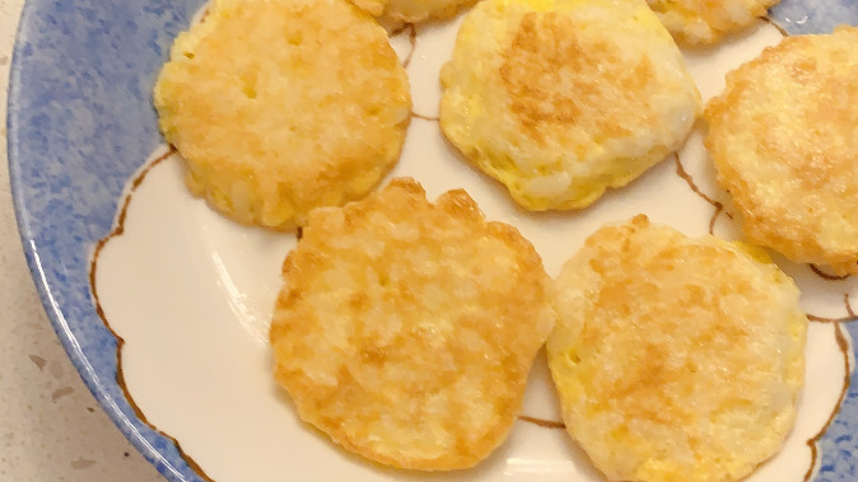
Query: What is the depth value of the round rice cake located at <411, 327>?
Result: 11.8 in
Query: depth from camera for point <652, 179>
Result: 12.9 in
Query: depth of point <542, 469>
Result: 11.6 in
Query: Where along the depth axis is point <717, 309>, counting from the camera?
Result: 11.8 in
